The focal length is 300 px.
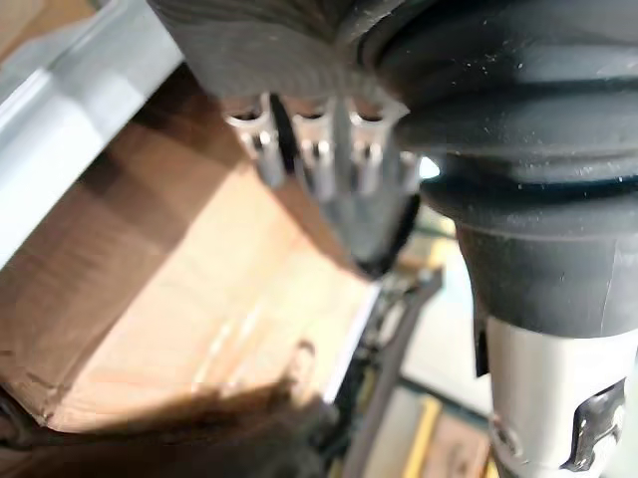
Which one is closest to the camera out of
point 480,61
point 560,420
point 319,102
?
point 480,61

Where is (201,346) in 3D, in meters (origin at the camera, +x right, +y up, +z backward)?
(-0.058, -0.045, -0.137)

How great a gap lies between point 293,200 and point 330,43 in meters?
0.103

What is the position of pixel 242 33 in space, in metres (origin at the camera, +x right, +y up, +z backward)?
(-0.019, 0.047, -0.065)

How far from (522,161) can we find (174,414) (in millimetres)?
120

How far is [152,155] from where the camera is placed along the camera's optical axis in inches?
4.84

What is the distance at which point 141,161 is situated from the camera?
12.1 centimetres

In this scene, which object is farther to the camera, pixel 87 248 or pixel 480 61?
pixel 87 248

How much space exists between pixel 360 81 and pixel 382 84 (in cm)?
1.2

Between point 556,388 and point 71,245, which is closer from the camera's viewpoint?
point 556,388

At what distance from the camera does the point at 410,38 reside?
0.053m

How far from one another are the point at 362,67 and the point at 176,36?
0.145 ft

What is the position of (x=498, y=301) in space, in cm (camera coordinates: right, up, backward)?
(3.6, -1.1, -6.3)

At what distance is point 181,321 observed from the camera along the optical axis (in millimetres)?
127

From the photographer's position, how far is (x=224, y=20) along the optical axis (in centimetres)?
6.2

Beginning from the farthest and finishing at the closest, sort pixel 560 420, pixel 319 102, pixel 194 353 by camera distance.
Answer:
pixel 194 353, pixel 319 102, pixel 560 420

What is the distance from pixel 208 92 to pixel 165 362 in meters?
0.105

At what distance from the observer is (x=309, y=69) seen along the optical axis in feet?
0.244

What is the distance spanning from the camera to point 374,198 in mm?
204

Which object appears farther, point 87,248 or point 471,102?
point 87,248

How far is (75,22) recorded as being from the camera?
0.312ft

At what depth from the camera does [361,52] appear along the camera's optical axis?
0.210 ft

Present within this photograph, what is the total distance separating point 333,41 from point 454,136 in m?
0.036
